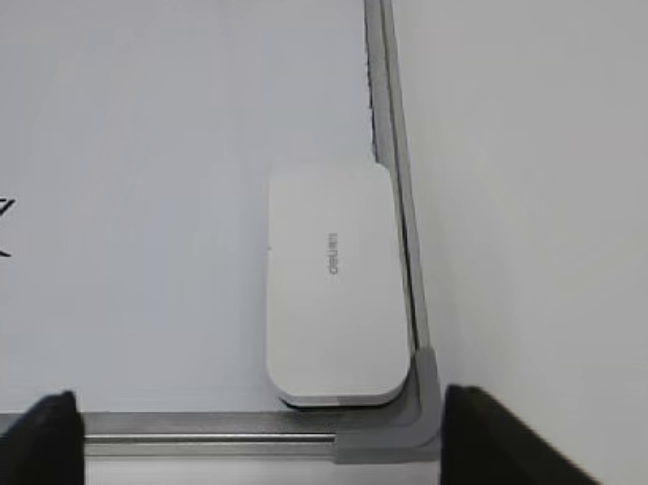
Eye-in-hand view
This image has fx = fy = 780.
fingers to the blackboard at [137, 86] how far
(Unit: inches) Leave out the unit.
15.5

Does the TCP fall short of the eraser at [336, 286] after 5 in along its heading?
Yes

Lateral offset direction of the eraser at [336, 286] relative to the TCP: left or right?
right

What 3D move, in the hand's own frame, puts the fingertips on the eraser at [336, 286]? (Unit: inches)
1.5 right / 2.8 down / 8.3 forward

